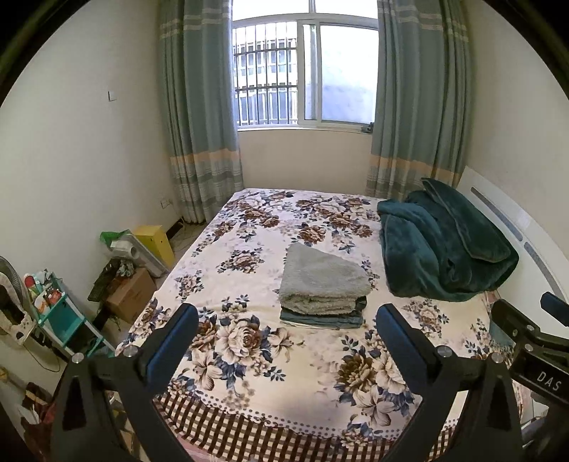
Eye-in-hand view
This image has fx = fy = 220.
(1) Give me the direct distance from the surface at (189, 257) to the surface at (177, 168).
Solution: About 3.9 ft.
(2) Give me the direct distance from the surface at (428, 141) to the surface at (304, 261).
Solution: About 4.8 ft.
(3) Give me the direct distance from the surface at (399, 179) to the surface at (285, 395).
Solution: About 5.5 ft.
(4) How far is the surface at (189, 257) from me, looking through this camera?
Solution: About 3.5 ft.
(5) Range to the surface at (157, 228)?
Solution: 4.9 ft.
